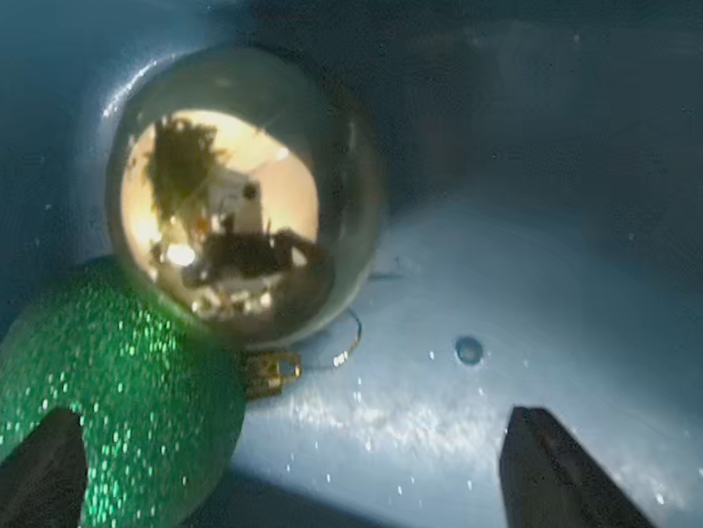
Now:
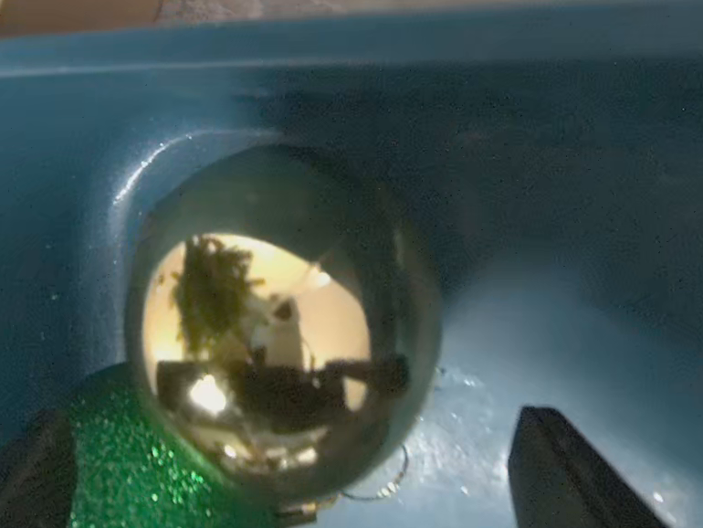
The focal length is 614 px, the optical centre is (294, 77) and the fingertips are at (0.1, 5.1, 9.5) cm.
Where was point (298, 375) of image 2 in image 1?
[257, 236]
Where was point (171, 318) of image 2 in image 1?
[144, 191]
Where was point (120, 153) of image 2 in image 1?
[107, 73]
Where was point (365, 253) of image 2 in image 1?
[320, 131]
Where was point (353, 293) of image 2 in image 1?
[307, 166]
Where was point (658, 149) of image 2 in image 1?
[597, 46]
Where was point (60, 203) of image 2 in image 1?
[53, 117]
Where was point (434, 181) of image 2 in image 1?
[393, 92]
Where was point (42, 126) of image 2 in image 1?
[35, 36]
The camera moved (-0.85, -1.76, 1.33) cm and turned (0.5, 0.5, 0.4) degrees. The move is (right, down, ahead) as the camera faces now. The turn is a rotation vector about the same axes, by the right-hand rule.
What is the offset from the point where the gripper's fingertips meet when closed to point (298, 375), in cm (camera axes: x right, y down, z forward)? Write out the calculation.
In image 1: (257, 236)
Lens distortion: small
With the camera's turn undone = (257, 236) rotated by (-0.5, -0.5, -0.4) degrees = (253, 242)
Shift in y = 242 − 375 = -133 px
Pixels from centre = 242 − 77 = 165 px
Depth = (focal length × move down − pixels from centre × move ahead) ÷ shift = (614 × (-1.76) − 165 × 1.33) ÷ (-133) = (-1080.64 − 219.45) ÷ (-133) = -1300.09 ÷ (-133) = 9.8 cm
Right of the camera ≈ 0.1 cm
Down from the camera ≈ 4.4 cm
From the fingertips = (right, down, depth) − fingertips = (0.1, 4.4, 9.8) − (0.1, 5.1, 9.5) = (0.0, -0.7, 0.3) cm
Between the fingers? maybe
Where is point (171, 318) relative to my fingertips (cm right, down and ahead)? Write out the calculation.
In image 1: (144, 191)
Lens distortion: small
With the camera's turn undone = (144, 191) rotated by (-0.5, -0.5, -0.4) degrees = (139, 198)
Shift in y = 198 − 318 = -120 px
Pixels from centre = 198 − 77 = 121 px
Depth = (focal length × move down − pixels from centre × move ahead) ÷ shift = (614 × (-1.76) − 121 × 1.33) ÷ (-120) = (-1080.64 − 160.93) ÷ (-120) = -1241.57 ÷ (-120) = 10.3 cm
Right of the camera ≈ -2.1 cm
Down from the camera ≈ 3.8 cm
From the fingertips = (right, down, depth) − fingertips = (-2.1, 3.8, 10.3) − (0.1, 5.1, 9.5) = (-2.2, -1.3, 0.8) cm
Between the fingers? maybe
